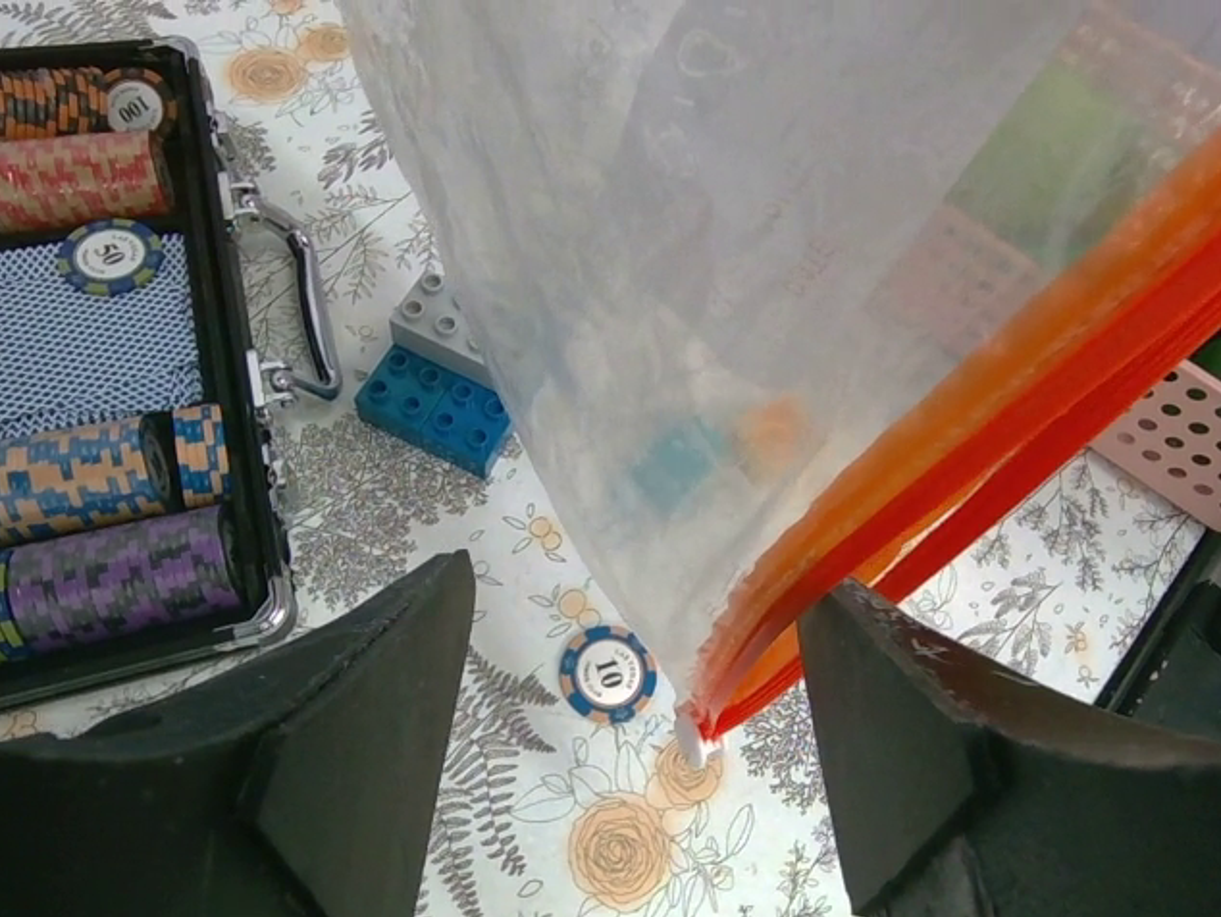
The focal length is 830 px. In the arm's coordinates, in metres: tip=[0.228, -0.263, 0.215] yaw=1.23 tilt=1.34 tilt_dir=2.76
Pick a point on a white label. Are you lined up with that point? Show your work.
White label: at (607, 663)
Spot straight below the gripper: (547, 744)
Gap right in the image ≈ 0.022 m
Gap up in the image ≈ 0.032 m
Image right, in the arm's axes = (cos(yaw), sin(yaw)) = (cos(1.23), sin(1.23)) = (0.334, 0.942)
Image up, in the arm's axes = (-sin(yaw), cos(yaw)) = (-0.942, 0.334)
Move = gap right × image right + gap up × image up = 0.022 × (0.334, 0.942) + 0.032 × (-0.942, 0.334) = (-0.023, 0.031) m
Target = tip + move = (0.228, -0.263) + (-0.023, 0.031) = (0.205, -0.232) m
Length of the move = √((-0.023)² + 0.031²) = 0.039 m
Lined up (within 0.02 m)? 0.039 ≥ 0.02, so no
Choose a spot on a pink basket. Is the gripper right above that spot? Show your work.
Pink basket: at (1214, 453)
Spot straight below the gripper: (547, 744)
Gap right in the image ≈ 0.300 m
Gap up in the image ≈ 0.132 m
Image right, in the arm's axes = (cos(yaw), sin(yaw)) = (cos(1.23), sin(1.23)) = (0.334, 0.942)
Image up, in the arm's axes = (-sin(yaw), cos(yaw)) = (-0.942, 0.334)
Move = gap right × image right + gap up × image up = 0.300 × (0.334, 0.942) + 0.132 × (-0.942, 0.334) = (-0.024, 0.327) m
Target = tip + move = (0.228, -0.263) + (-0.024, 0.327) = (0.204, 0.064) m
Length of the move = √((-0.024)² + 0.327²) = 0.328 m
Lined up (within 0.02 m)? 0.328 ≥ 0.02, so no
